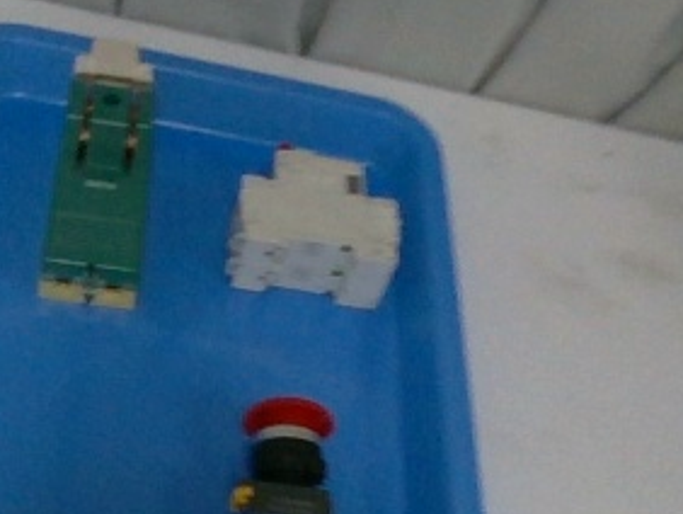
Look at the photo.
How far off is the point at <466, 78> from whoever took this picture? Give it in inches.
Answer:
23.8 in.
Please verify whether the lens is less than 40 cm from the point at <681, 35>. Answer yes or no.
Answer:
No.
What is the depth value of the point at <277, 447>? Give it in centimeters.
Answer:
37.8 cm.
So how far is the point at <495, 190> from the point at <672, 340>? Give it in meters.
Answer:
0.129 m.
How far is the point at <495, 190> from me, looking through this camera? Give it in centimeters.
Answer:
57.4 cm.
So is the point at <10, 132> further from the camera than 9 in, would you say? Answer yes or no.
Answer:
Yes.
